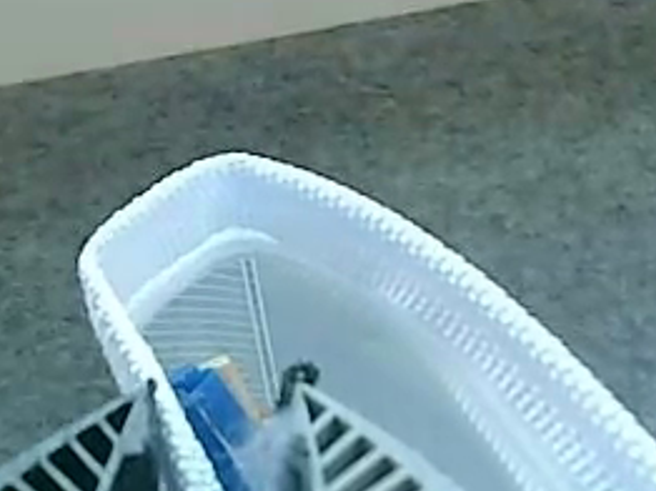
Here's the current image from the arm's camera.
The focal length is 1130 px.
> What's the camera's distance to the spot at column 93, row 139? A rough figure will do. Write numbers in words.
fifty-four centimetres
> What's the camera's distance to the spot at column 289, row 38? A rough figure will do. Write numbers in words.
sixty centimetres
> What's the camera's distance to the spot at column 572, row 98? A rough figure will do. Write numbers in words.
fifty-eight centimetres
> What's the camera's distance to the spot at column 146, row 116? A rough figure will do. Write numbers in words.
fifty-five centimetres
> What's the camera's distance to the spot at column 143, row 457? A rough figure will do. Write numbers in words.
thirteen centimetres
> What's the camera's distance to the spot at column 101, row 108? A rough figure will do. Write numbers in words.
fifty-five centimetres
